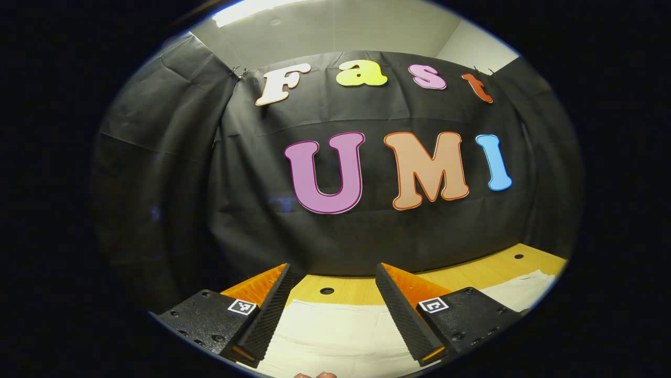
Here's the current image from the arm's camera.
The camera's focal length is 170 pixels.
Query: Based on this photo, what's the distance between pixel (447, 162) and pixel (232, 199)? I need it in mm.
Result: 925
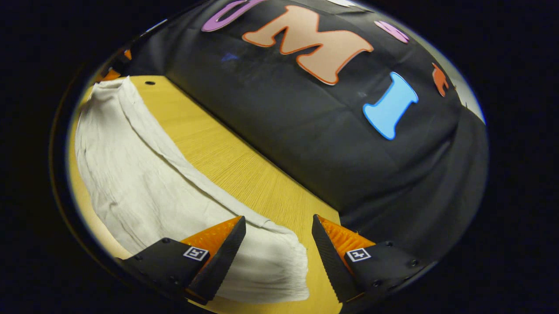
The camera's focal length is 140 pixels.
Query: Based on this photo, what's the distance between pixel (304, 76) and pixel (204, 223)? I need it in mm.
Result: 528
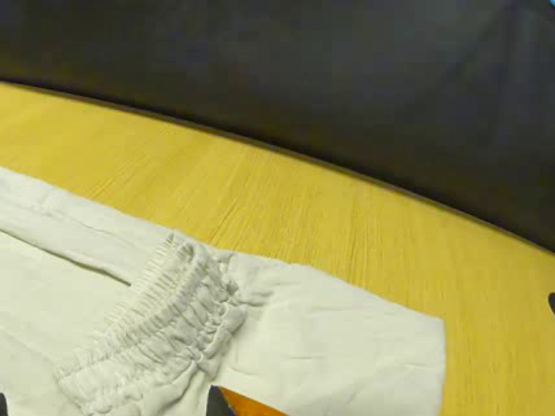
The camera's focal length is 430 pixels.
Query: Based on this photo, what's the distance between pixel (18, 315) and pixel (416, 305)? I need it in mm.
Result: 336
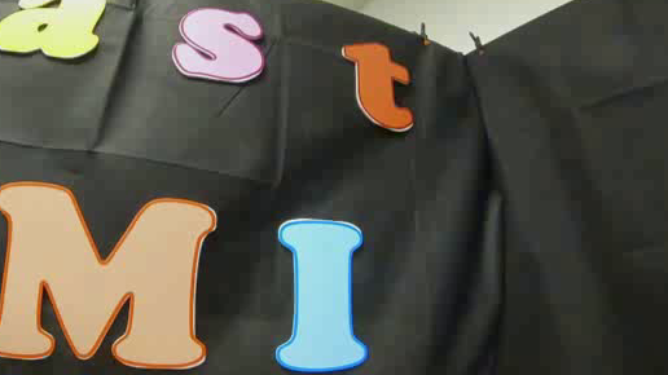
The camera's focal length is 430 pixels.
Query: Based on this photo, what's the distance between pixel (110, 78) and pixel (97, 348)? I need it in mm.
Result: 551
